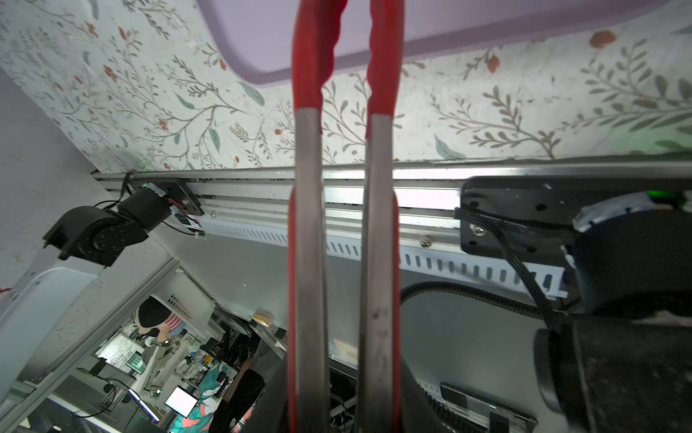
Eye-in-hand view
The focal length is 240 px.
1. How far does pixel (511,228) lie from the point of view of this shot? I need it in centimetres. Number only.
17.8
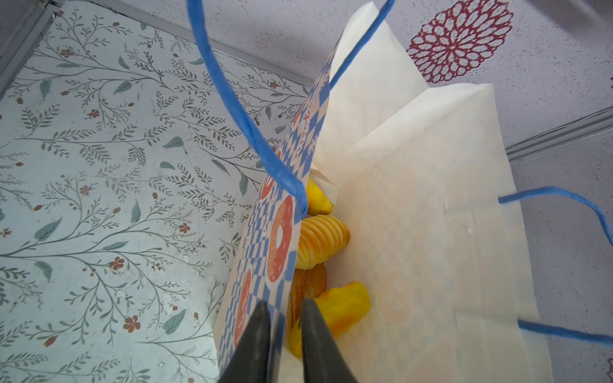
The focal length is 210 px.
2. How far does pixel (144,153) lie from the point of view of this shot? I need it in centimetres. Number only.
33.7
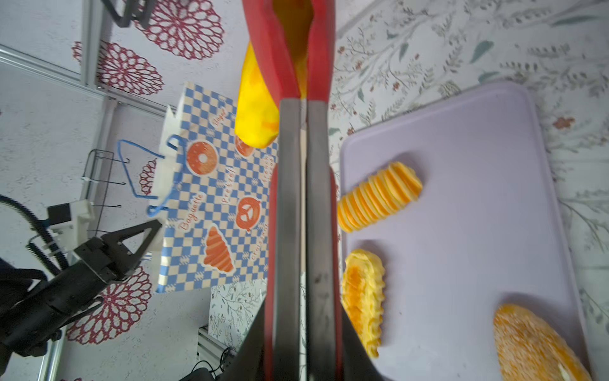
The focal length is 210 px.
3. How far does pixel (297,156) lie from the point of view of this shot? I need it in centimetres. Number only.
7.1
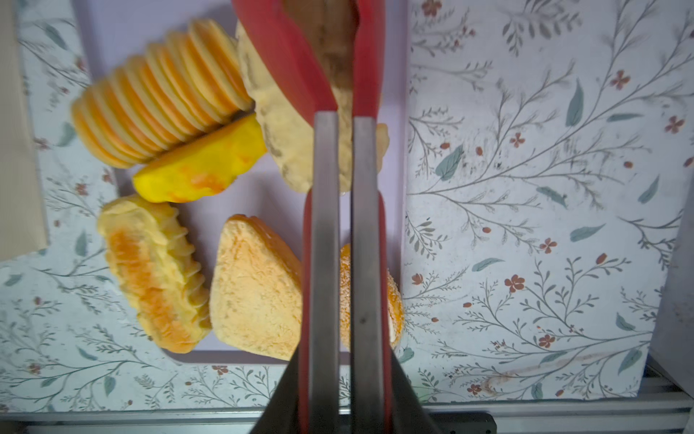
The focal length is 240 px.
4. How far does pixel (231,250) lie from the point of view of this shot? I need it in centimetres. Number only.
19.4
